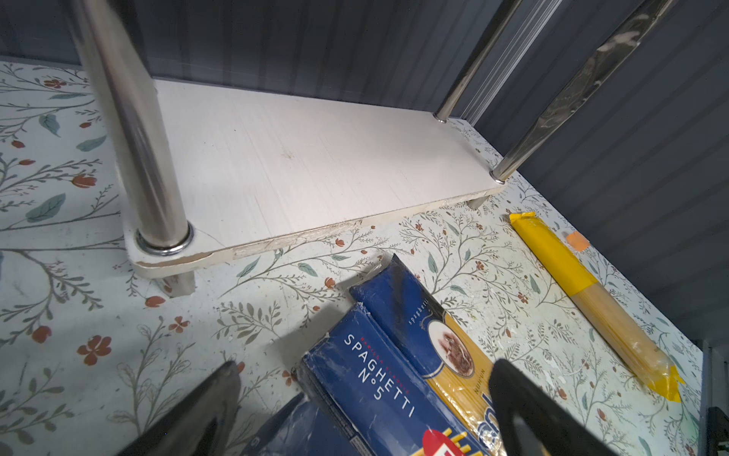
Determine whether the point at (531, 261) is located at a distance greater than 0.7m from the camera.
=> no
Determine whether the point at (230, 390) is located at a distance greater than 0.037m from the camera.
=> yes
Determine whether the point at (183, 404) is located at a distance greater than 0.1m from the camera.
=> no
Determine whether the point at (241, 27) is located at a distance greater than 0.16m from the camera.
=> yes
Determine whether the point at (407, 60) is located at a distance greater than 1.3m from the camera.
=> no
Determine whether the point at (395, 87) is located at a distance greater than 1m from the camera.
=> no
